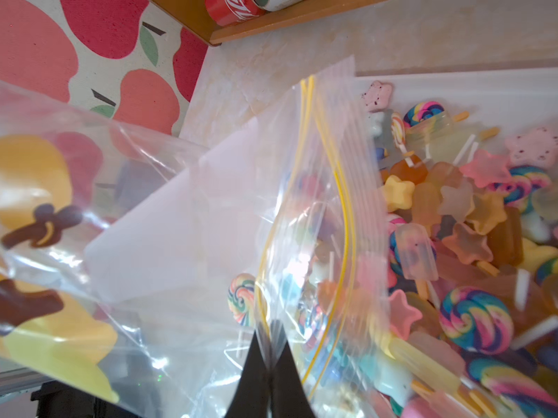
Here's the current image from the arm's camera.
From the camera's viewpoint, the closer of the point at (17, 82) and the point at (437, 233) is the point at (437, 233).
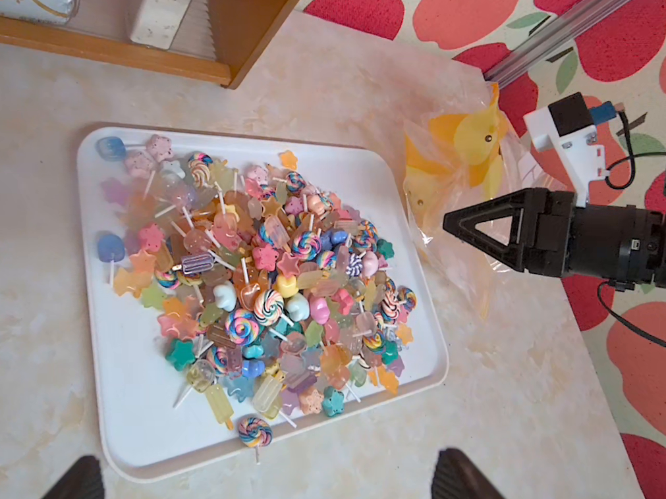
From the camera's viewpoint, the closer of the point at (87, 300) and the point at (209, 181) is the point at (87, 300).
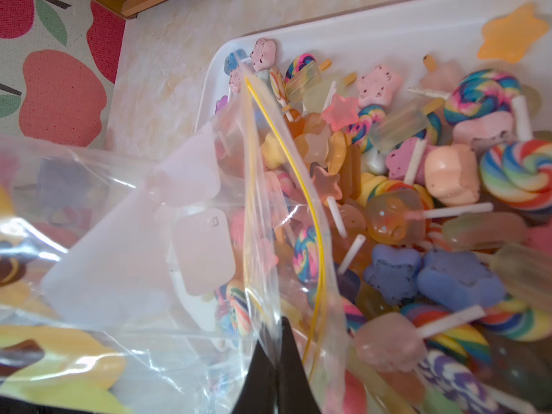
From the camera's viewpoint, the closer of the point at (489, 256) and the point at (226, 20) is the point at (489, 256).
